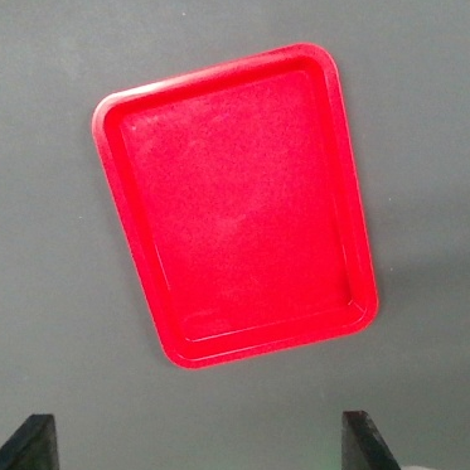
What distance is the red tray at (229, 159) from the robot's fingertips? ~16.7 inches.
